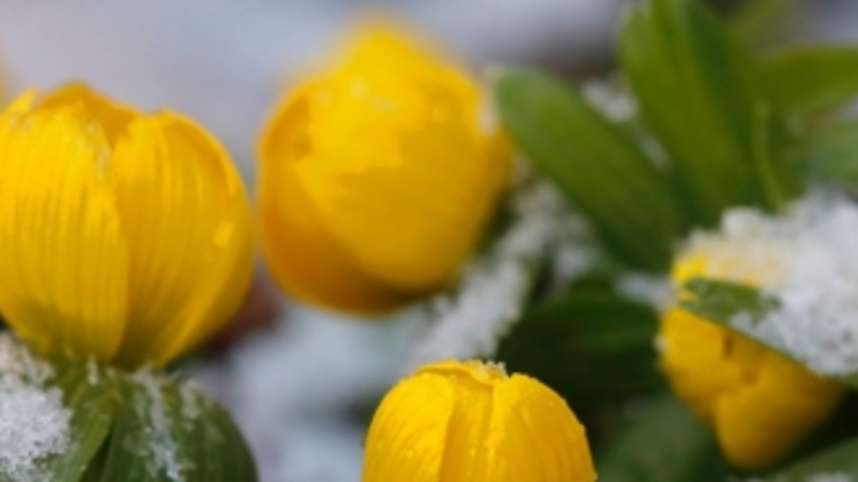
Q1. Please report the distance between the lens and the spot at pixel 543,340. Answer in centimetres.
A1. Roughly 19.6 cm.

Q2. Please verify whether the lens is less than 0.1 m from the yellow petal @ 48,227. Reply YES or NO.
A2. NO

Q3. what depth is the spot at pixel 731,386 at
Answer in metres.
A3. Somewhere near 0.185 m.

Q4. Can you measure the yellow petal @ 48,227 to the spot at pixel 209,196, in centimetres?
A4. That's roughly 1.3 cm.

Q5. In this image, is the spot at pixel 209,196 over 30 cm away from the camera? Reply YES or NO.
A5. NO

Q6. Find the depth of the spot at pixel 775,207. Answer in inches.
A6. Approximately 7.9 in.

